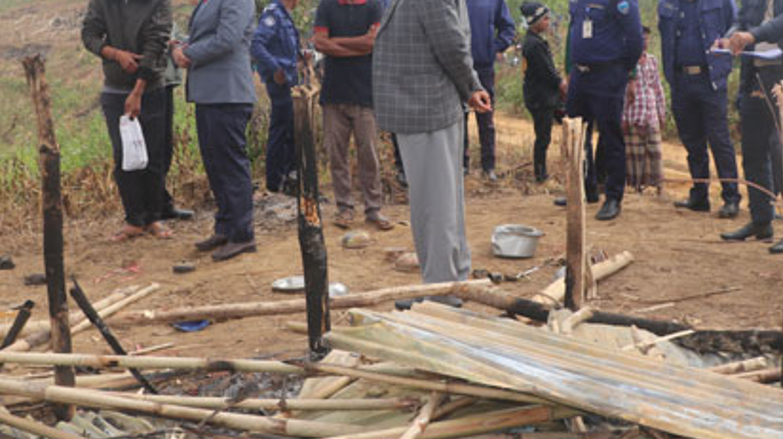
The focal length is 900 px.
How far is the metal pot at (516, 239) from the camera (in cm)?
591.8
